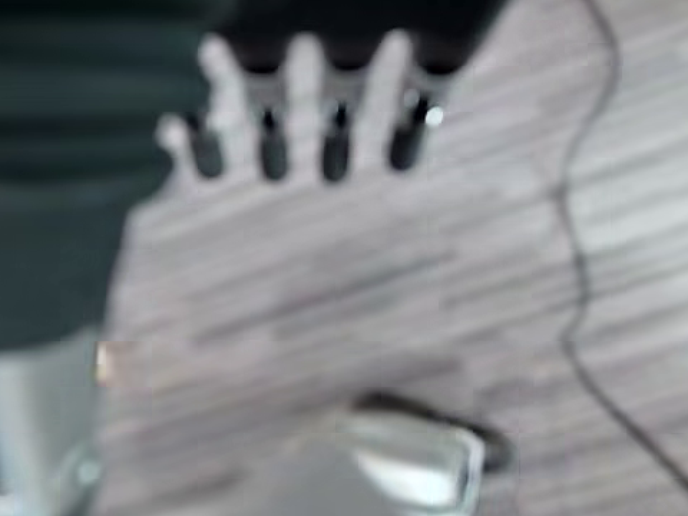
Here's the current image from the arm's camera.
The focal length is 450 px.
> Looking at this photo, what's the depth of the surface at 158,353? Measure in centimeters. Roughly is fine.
The depth is 60 centimeters.
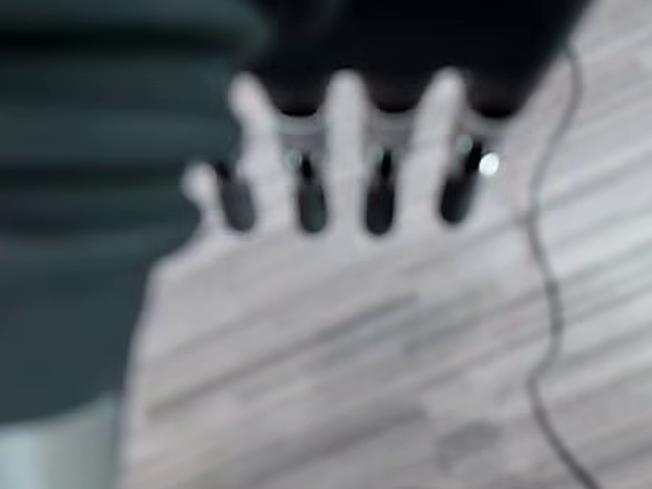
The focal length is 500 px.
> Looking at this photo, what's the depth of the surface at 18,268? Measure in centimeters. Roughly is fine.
The depth is 9 centimeters.
